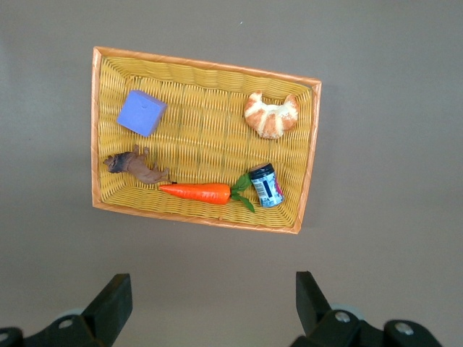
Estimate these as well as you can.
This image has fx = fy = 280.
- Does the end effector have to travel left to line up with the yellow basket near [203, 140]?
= Yes
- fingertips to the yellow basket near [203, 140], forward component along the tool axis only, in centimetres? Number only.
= 41.1
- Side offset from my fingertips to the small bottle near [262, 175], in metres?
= right 0.070
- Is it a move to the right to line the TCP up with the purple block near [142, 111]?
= No
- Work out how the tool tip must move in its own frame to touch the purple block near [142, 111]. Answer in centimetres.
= left 14.4; up 13.1; forward 34.0
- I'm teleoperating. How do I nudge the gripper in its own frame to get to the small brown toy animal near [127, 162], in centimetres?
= left 17.9; up 4.2; forward 35.6
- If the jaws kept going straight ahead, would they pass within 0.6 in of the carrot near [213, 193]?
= No
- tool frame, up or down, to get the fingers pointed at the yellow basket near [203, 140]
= up
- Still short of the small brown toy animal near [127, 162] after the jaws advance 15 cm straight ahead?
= Yes
